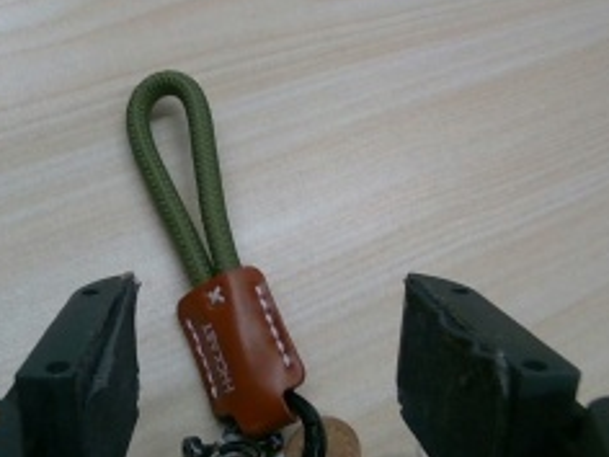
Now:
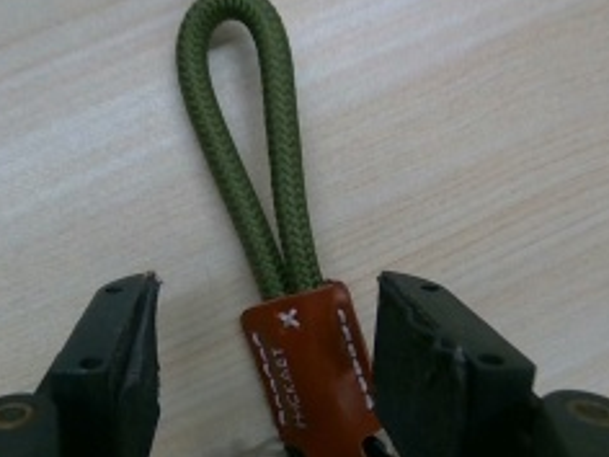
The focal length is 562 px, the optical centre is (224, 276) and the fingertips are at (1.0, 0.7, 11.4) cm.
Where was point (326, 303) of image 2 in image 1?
[244, 279]
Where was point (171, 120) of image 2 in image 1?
[120, 165]
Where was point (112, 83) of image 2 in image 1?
[71, 140]
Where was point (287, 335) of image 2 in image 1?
[214, 310]
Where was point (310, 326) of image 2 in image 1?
[233, 300]
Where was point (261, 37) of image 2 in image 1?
[190, 105]
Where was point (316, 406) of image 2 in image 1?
[241, 370]
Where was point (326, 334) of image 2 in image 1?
[247, 306]
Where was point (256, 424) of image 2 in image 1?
[194, 406]
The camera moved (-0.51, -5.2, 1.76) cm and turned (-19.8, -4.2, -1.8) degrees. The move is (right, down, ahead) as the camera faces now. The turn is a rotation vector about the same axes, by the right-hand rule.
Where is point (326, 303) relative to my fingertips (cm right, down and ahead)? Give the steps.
Match in image 1: (244, 279)
Lens distortion: small
Without the rotation = (244, 279) rotated by (19.8, 4.2, 1.8) degrees = (291, 78)
Shift in y = 78 - 303 = -225 px
Pixels from centre = 78 - 276 = -198 px
Depth = (focal length * move down - pixels from centre * move ahead) / shift = (562 * (-5.2) - (-198) * 1.76) / (-225) = (-2922.4 - (-348.48)) / (-225) = -2573.92 / (-225) = 11.4 cm
Right of the camera = (x - centre x) * depth / focal length = (326 - 224) * 11.4 / 562 = 2.1 cm
Down from the camera = (y - centre y) * depth / focal length = (303 - 276) * 11.4 / 562 = 0.5 cm
Offset = (right, down, depth) - fingertips = (2.1, 0.5, 11.4) - (1.0, 0.7, 11.4) = (1.1, -0.2, 0.0) cm
Between the fingers? yes
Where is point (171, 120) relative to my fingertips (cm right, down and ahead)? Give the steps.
Match in image 1: (120, 165)
Lens distortion: small
Without the rotation = (120, 165) rotated by (19.8, 4.2, 1.8) degrees = (158, -62)
Shift in y = -62 - 120 = -182 px
Pixels from centre = -62 - 276 = -338 px
Depth = (focal length * move down - pixels from centre * move ahead) / shift = (562 * (-5.2) - (-338) * 1.76) / (-182) = (-2922.4 - (-594.88)) / (-182) = -2327.52 / (-182) = 12.8 cm
Right of the camera = (x - centre x) * depth / focal length = (171 - 224) * 12.8 / 562 = -1.2 cm
Down from the camera = (y - centre y) * depth / focal length = (120 - 276) * 12.8 / 562 = -3.6 cm
Offset = (right, down, depth) - fingertips = (-1.2, -3.6, 12.8) - (1.0, 0.7, 11.4) = (-2.2, -4.3, 1.4) cm
Between the fingers? no
